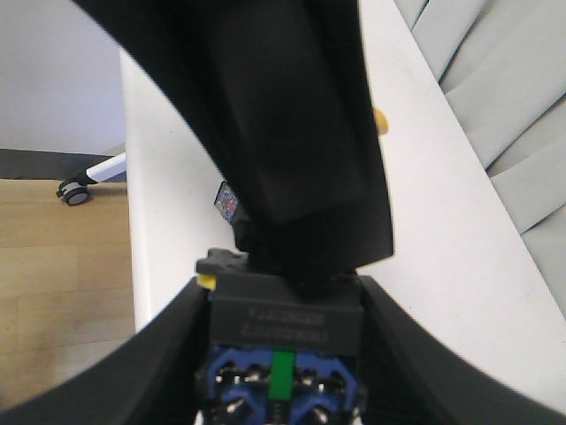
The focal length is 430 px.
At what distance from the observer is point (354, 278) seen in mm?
101

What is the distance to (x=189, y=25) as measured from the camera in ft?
0.203

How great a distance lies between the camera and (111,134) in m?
1.048

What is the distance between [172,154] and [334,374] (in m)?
0.348

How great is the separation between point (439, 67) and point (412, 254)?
327 mm

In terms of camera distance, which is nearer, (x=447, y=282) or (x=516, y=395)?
(x=516, y=395)

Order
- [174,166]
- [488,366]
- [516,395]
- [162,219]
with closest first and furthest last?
[516,395], [162,219], [174,166], [488,366]

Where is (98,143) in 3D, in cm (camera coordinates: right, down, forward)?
(-44.2, -14.1, 106.6)

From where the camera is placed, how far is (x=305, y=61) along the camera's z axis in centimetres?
6.6

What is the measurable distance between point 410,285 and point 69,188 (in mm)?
921

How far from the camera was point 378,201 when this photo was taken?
0.080 m

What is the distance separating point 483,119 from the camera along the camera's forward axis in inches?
23.10

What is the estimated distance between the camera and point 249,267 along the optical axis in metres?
0.097

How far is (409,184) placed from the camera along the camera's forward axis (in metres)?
0.524

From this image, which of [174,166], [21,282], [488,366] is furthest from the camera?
[21,282]

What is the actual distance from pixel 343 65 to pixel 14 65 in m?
0.923

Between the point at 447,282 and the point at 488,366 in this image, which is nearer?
the point at 488,366

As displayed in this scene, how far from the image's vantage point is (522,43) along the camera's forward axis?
52.7 cm

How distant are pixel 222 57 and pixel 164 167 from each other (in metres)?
0.348

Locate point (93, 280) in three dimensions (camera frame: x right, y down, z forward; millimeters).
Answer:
(-441, 184, 1034)

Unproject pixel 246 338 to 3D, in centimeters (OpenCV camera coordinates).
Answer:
(-0.7, 2.8, 9.0)

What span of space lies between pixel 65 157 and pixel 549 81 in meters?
0.999

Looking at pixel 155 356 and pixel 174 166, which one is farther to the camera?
pixel 174 166
